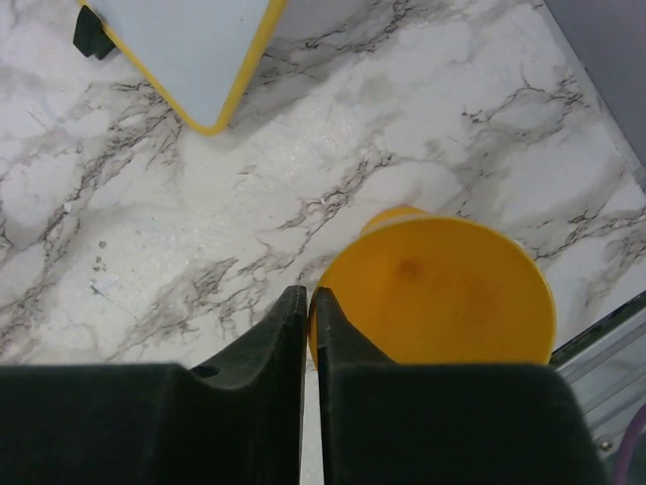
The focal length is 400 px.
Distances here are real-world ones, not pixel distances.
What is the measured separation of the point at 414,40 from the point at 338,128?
86 millimetres

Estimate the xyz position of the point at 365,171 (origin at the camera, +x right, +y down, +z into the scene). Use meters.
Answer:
(0.030, -0.056, 0.300)

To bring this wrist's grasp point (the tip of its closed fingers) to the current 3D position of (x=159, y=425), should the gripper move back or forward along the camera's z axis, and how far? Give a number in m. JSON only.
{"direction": "back", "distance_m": 0.114}

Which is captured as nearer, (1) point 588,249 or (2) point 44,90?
(2) point 44,90

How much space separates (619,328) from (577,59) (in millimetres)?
217

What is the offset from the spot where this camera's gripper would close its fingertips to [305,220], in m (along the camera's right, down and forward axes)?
(-0.010, -0.038, 0.152)

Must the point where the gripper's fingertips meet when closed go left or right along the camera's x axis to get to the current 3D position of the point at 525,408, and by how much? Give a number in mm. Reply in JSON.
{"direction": "right", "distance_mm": 21}

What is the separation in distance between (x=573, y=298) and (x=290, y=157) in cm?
25.3

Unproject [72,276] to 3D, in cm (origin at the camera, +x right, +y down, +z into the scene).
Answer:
(-19.3, 2.4, 29.8)

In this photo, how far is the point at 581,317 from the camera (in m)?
0.318

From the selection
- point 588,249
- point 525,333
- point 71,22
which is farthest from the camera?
point 588,249

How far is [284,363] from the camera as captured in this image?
92 millimetres

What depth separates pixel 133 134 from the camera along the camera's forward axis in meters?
0.290

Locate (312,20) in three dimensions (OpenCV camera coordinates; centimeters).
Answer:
(-1.0, -16.5, 28.8)

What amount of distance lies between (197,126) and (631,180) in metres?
0.332

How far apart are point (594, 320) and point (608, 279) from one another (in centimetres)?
3.5

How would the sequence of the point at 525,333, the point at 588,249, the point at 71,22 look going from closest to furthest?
the point at 525,333 → the point at 71,22 → the point at 588,249

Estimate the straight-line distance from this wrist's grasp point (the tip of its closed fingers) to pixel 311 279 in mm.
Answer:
158

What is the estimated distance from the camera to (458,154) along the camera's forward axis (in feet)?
0.990

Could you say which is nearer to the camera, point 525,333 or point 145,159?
point 525,333

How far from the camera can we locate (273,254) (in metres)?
0.303

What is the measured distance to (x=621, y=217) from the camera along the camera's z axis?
312 mm

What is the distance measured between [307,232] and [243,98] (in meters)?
0.110

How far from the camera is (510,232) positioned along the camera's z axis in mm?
310

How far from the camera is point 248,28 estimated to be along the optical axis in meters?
0.191

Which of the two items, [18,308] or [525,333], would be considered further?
[18,308]

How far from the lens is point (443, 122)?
29.9cm
